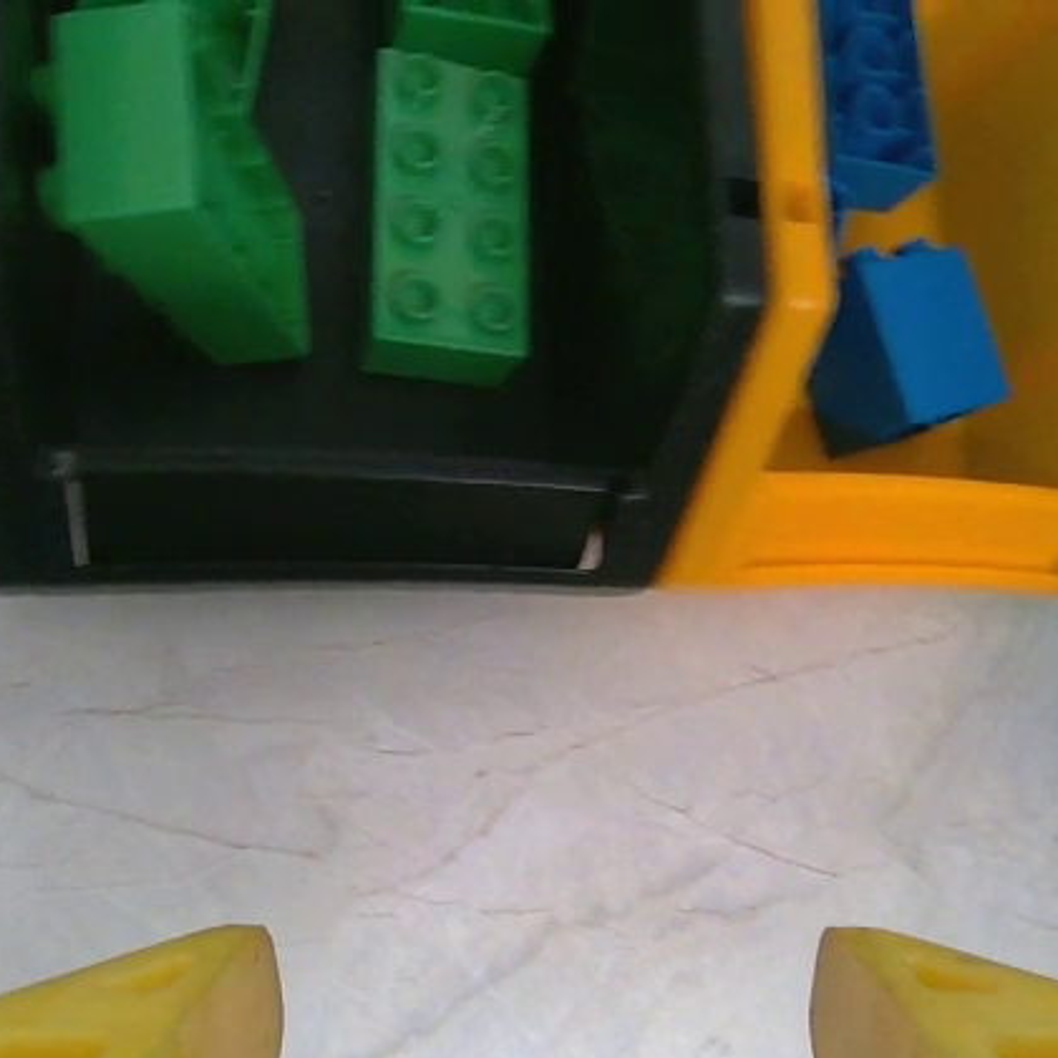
With an aperture of 7.3 centimeters, is the gripper too narrow for the green lego at (449, 295)?
1. No
2. Yes
Answer:
1
Which horizontal direction does the green lego at (449, 295) take toward the black container at (127, 459) in this image, right or left?
1. right
2. left
Answer:
2
On the screen, which way vertically is the black container at (127, 459) from the green lego at (449, 295)? Up or down?
1. down
2. up
Answer:
1
